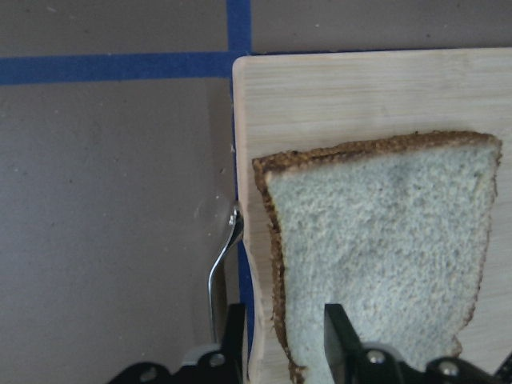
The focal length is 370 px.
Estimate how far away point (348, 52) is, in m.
0.165
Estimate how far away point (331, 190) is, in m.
0.153
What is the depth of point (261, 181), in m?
0.148
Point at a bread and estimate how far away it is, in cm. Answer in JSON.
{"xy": [384, 256], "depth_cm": 16.8}
